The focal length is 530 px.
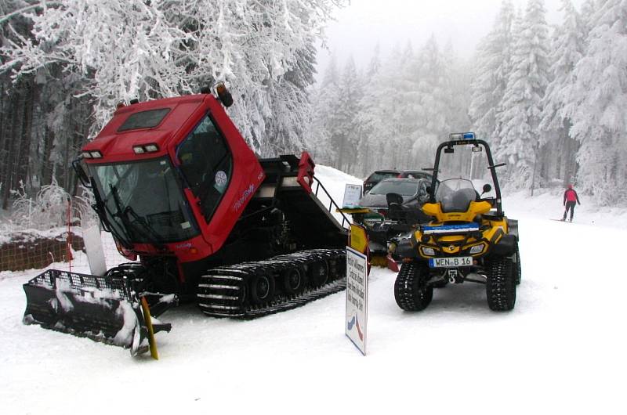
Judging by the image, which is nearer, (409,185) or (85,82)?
(409,185)

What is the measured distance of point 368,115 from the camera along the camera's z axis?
60.1m

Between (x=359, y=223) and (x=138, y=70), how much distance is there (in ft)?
17.7

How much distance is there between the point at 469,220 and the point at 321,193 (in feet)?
72.8

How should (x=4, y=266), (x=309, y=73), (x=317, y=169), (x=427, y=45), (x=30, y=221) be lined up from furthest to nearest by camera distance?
(x=427, y=45) → (x=317, y=169) → (x=309, y=73) → (x=30, y=221) → (x=4, y=266)

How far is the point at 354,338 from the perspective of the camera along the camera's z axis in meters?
5.56

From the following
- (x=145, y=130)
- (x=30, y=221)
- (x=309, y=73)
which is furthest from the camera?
(x=309, y=73)

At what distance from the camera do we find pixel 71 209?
14820 mm

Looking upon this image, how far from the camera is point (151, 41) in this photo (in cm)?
1072

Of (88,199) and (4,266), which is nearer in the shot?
(4,266)

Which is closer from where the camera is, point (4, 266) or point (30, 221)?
point (4, 266)

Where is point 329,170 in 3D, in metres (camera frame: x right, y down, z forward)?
(1.22, -2.83, 40.12)

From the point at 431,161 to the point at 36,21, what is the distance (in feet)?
161

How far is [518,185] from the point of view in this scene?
136 feet

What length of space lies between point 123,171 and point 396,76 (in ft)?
188

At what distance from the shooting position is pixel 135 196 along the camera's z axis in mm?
7031

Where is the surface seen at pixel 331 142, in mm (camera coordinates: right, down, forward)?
(2303, -8183, 66000)

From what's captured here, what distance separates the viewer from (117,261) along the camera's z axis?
11.9 metres

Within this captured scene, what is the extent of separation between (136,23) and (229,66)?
2.06 m

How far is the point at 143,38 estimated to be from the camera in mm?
10273

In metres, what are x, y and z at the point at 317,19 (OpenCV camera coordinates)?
(0.10, -4.52, 12.66)

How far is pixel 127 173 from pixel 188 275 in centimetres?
170

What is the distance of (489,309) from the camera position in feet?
21.9
